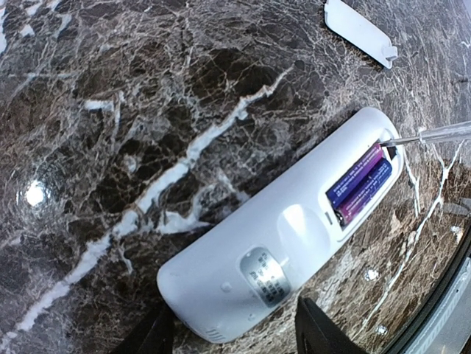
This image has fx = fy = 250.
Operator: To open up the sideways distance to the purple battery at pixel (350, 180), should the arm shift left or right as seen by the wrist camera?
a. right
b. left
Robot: b.
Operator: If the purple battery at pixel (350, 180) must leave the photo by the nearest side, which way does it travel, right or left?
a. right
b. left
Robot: a.
